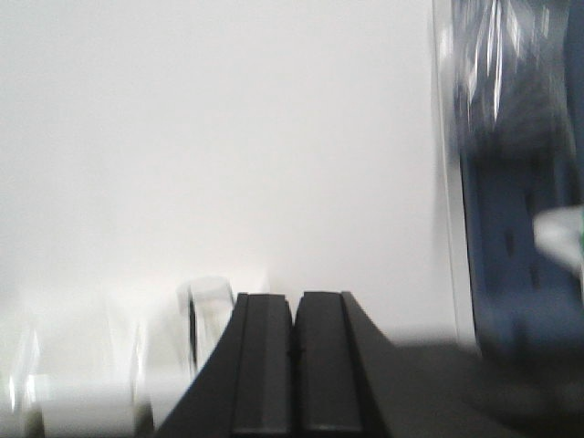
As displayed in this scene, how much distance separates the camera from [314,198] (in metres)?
0.78

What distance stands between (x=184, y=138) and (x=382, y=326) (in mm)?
476

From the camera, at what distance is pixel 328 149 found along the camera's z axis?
77.0 cm

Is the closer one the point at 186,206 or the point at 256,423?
the point at 256,423

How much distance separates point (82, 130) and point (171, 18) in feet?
0.82

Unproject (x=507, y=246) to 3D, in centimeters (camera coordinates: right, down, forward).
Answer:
(34.6, 6.8, 72.7)

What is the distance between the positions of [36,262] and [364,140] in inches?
24.92

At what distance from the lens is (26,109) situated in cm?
80.4

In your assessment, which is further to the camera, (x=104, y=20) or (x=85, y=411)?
(x=104, y=20)

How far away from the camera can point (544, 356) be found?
62.2cm

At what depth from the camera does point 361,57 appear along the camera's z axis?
75.0 centimetres

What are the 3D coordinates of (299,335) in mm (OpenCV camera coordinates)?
(2, 27, 95)

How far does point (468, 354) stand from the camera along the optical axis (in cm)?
65.8

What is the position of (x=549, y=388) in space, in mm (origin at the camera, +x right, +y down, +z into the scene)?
(316, 225, 556)

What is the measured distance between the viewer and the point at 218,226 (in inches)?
31.53

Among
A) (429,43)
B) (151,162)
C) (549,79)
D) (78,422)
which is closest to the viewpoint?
(78,422)

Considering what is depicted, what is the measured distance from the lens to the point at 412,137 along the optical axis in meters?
0.76

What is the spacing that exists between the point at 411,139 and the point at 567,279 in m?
0.33

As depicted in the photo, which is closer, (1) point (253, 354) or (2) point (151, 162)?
(1) point (253, 354)

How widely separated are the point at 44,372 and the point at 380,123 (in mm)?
630

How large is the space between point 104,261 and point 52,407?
0.27m

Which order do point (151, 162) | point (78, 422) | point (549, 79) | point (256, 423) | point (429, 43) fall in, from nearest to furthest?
point (256, 423)
point (78, 422)
point (549, 79)
point (429, 43)
point (151, 162)

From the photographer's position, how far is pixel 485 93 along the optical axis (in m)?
0.66
